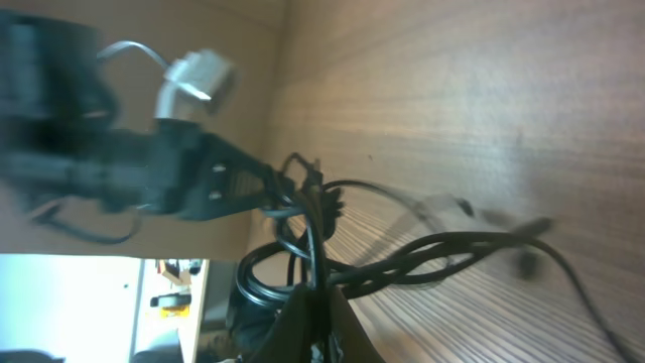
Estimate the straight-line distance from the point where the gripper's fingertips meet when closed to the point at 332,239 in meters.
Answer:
0.470

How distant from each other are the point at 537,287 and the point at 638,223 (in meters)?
0.087

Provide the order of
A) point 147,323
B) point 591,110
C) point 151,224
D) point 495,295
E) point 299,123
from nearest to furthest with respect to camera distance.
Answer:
point 591,110
point 495,295
point 299,123
point 151,224
point 147,323

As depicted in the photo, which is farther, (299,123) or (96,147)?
(299,123)

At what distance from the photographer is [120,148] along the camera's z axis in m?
0.225

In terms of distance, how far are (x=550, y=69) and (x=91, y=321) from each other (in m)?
2.681

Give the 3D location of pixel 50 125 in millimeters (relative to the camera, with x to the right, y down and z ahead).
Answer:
(-179, -37, 216)

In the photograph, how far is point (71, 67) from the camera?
0.696 feet

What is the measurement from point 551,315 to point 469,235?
0.317ft

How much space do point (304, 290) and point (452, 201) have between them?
1.019 ft

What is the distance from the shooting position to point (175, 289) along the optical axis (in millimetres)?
2070

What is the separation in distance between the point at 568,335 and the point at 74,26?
16.44 inches

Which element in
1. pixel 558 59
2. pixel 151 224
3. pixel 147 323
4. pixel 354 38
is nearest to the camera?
pixel 558 59

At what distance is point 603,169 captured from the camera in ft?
0.798

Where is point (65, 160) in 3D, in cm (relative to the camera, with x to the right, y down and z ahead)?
(-17.1, -1.4, 21.8)

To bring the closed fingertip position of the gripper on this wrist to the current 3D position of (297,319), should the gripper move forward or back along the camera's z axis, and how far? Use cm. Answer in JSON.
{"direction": "back", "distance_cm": 2.5}

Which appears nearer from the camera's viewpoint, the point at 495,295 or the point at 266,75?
the point at 495,295

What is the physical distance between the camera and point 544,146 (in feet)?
0.920

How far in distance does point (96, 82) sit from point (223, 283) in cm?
231.8

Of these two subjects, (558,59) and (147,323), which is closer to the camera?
(558,59)

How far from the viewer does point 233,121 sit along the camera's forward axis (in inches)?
35.09

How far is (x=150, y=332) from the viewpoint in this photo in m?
2.271

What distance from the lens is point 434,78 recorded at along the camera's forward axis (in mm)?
397

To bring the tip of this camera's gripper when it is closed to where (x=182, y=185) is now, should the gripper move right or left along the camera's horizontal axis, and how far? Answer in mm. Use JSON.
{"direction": "left", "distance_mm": 95}

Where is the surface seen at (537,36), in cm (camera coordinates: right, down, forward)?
(19.9, -13.1, 29.4)

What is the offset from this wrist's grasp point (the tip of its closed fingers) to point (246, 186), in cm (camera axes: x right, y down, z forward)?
(-5.5, -3.1, 15.6)

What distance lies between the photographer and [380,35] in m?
0.502
